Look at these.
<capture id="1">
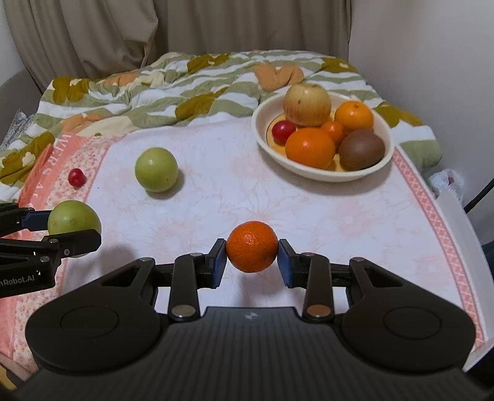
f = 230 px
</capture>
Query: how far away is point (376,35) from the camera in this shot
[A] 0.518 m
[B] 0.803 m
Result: [B]
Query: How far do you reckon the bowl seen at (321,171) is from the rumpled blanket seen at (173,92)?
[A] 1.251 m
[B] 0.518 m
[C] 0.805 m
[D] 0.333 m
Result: [C]
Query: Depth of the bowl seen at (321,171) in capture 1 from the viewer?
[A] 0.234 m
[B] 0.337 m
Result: [A]
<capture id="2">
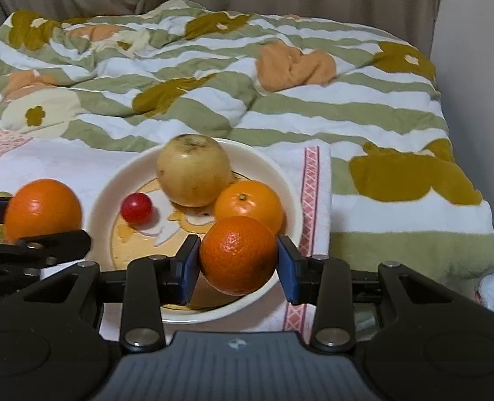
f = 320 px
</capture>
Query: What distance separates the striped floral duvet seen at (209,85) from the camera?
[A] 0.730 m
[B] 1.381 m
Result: [A]
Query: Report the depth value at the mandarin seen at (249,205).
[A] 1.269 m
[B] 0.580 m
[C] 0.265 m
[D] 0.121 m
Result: [C]
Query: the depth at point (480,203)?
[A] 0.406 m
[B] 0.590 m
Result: [A]
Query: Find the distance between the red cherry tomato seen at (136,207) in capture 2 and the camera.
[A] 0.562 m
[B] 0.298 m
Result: [B]
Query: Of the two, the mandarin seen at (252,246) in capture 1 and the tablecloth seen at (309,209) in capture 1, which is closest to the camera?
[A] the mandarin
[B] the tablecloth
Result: [A]
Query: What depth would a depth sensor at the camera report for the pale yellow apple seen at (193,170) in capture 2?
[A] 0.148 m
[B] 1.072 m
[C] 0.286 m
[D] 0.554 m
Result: [C]
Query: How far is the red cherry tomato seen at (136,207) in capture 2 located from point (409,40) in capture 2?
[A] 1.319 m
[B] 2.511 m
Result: [A]
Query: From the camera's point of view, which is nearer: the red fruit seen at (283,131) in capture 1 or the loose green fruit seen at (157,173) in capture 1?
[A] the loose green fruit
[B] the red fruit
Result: [A]
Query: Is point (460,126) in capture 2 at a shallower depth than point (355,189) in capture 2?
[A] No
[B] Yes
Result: [A]
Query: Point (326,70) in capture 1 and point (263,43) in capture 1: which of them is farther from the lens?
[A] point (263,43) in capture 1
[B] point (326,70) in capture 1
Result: [A]
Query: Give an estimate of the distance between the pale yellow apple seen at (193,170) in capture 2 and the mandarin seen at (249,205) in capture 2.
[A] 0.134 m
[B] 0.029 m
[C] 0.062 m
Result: [C]
